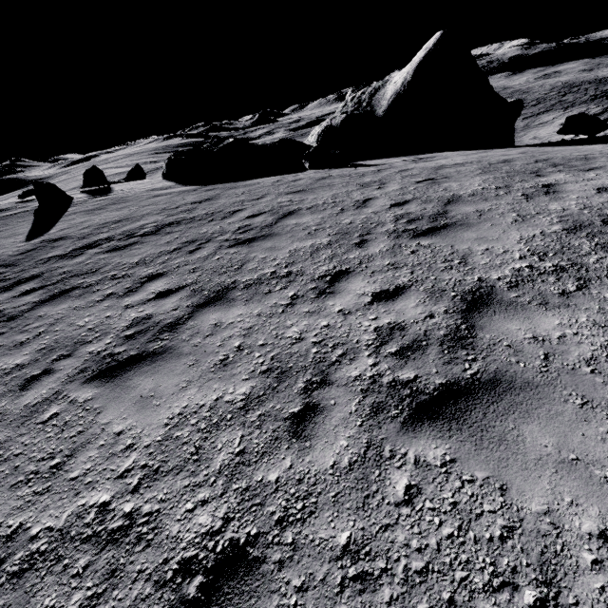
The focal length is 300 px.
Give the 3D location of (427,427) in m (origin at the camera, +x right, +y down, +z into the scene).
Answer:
(1.10, 1.10, 2.70)

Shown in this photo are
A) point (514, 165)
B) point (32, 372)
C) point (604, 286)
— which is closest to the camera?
point (604, 286)

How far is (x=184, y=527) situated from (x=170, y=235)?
8.11 meters

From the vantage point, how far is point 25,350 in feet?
16.8

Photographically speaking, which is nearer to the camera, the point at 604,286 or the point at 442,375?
the point at 442,375

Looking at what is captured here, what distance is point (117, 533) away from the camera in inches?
97.0

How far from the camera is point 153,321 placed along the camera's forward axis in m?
5.11

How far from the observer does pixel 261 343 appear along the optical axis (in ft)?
13.5

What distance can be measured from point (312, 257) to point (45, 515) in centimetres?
499

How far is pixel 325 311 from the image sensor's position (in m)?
4.45

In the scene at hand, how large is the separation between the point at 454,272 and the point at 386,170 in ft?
26.3

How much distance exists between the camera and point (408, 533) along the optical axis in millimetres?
2105

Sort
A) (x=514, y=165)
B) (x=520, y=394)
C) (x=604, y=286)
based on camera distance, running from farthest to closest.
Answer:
1. (x=514, y=165)
2. (x=604, y=286)
3. (x=520, y=394)

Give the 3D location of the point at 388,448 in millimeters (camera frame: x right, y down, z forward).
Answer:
(723, 1246, 2615)

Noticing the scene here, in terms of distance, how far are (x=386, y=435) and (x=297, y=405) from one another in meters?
0.92

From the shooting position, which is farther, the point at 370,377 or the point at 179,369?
the point at 179,369

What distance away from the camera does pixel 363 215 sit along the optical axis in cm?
747

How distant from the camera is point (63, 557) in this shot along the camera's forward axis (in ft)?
7.85

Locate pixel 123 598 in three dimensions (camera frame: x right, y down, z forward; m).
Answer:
(-1.25, 2.04, 2.11)

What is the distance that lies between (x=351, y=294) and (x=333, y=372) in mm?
1623

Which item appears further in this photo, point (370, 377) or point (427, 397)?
point (370, 377)

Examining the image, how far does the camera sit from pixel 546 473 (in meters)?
2.24

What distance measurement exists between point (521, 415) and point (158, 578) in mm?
3116
